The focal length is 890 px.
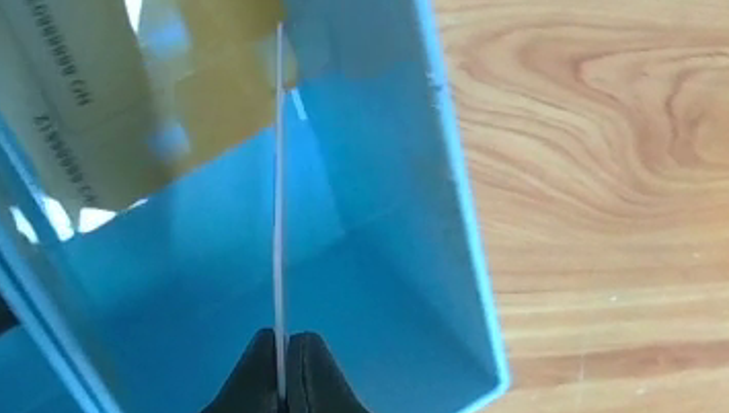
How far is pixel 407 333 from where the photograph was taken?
0.20 metres

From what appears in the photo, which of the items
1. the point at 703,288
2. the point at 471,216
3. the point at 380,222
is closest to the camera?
the point at 471,216

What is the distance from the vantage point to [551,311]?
300 millimetres

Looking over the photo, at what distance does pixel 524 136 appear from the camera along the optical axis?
25.8 cm

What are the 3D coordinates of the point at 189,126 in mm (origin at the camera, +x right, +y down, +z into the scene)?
(-39, -18, 196)

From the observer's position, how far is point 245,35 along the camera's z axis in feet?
0.63

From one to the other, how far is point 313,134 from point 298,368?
106 millimetres

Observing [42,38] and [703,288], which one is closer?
[42,38]

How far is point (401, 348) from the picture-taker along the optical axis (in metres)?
0.20

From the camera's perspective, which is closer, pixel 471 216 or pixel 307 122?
pixel 471 216

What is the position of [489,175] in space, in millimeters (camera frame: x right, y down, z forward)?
(35, -9, 259)

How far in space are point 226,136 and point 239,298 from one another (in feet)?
0.15

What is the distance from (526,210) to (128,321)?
4.90 inches

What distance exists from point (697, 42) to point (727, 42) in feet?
0.04

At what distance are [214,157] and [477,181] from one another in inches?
3.40

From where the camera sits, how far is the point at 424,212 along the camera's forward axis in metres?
0.18

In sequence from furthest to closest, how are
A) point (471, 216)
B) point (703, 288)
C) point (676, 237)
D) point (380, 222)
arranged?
point (703, 288)
point (676, 237)
point (380, 222)
point (471, 216)

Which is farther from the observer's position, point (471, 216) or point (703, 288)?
point (703, 288)

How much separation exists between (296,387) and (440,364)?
0.286ft

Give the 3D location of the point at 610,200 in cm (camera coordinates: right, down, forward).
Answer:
(7.7, -0.2, 28.6)

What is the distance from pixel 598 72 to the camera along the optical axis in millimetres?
259

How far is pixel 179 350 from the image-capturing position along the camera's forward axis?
21.2 centimetres

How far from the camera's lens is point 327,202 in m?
0.23
